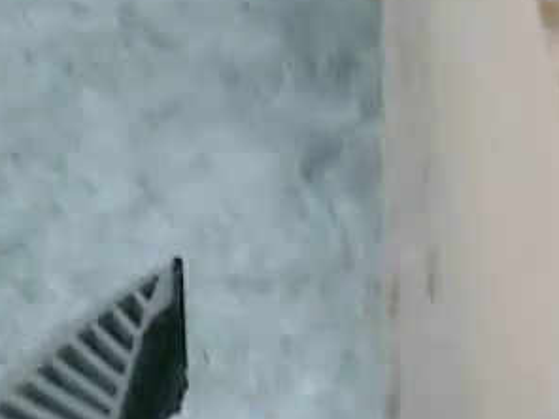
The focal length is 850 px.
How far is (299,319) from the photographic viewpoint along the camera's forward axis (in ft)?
0.754

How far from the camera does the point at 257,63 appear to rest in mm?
204

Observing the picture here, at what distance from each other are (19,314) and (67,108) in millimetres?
62

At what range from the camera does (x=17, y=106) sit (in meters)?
0.214

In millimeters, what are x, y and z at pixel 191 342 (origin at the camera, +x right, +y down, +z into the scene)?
(-24, 36, 235)

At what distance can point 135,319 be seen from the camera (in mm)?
117

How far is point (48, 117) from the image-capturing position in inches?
8.44

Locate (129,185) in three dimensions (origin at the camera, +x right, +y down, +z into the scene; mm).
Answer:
(-39, -6, 219)

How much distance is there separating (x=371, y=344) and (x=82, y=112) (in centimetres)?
9.7

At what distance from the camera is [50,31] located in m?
0.206

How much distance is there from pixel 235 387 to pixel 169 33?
0.327 feet

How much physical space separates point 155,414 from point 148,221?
0.385 ft

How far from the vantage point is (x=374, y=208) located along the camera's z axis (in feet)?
0.708

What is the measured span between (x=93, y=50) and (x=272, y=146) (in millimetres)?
50

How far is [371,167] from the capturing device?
212 millimetres

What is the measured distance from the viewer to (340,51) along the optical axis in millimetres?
202

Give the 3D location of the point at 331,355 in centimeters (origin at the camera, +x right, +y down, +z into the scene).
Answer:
(1.4, 3.9, 23.3)
